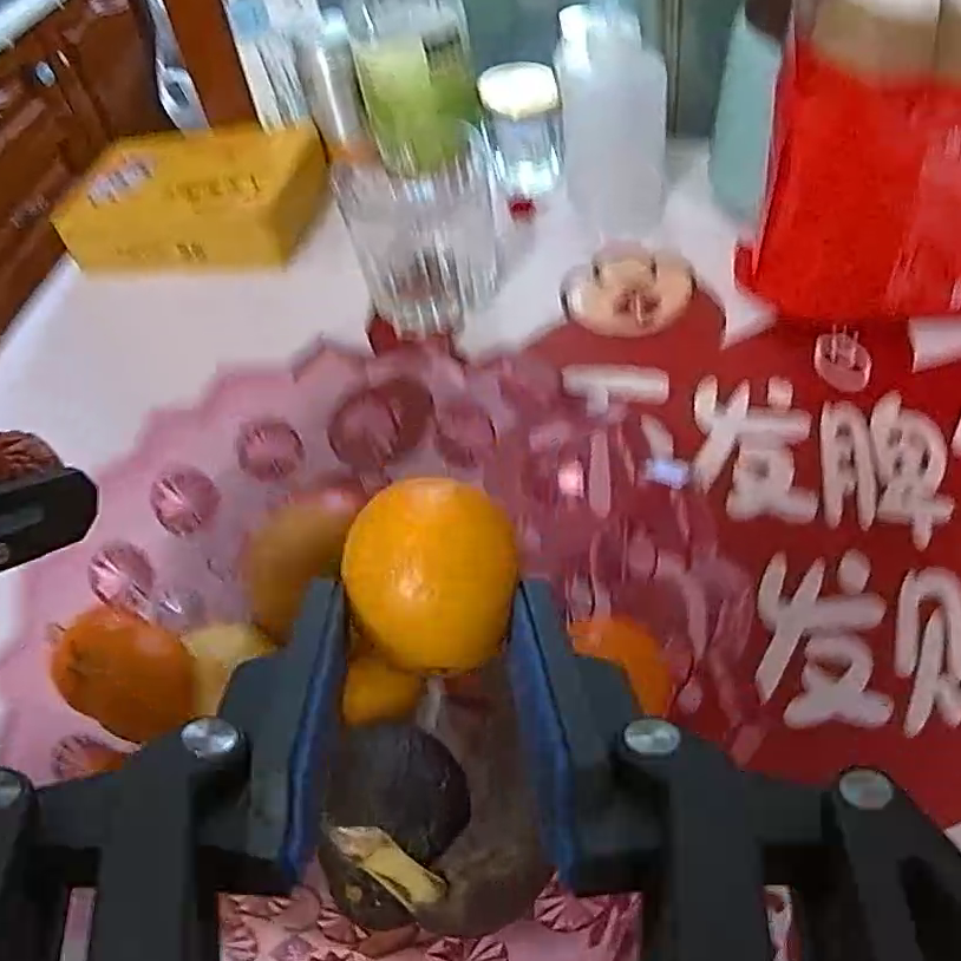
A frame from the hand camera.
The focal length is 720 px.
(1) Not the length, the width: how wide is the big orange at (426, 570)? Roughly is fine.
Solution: 3 centimetres
